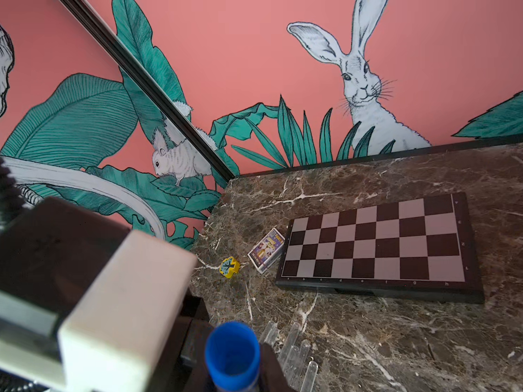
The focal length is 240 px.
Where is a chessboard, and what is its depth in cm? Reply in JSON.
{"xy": [398, 249], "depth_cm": 34.9}
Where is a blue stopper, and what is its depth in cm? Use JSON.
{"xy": [233, 348], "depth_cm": 7.6}
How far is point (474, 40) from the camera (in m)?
0.328
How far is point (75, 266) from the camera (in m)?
0.056
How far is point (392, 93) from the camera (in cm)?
43.0
